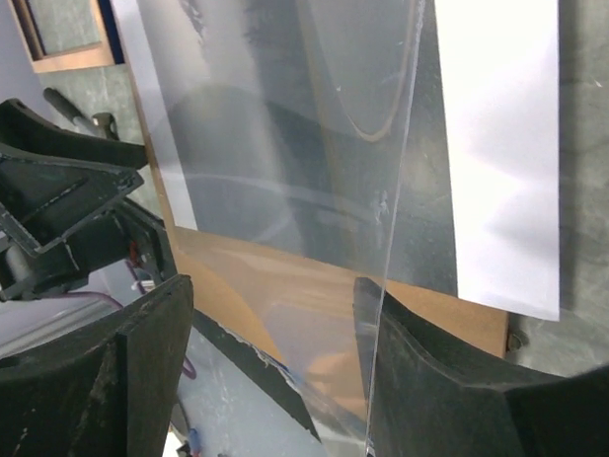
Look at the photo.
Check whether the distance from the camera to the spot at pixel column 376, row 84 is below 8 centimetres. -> no
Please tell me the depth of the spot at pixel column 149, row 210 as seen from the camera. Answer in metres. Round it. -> 0.47 metres
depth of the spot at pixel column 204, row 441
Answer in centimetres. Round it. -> 69 centimetres
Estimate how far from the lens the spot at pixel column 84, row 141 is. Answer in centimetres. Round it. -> 35 centimetres
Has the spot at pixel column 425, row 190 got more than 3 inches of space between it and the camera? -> yes
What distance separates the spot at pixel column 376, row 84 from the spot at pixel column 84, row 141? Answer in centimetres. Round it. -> 28 centimetres
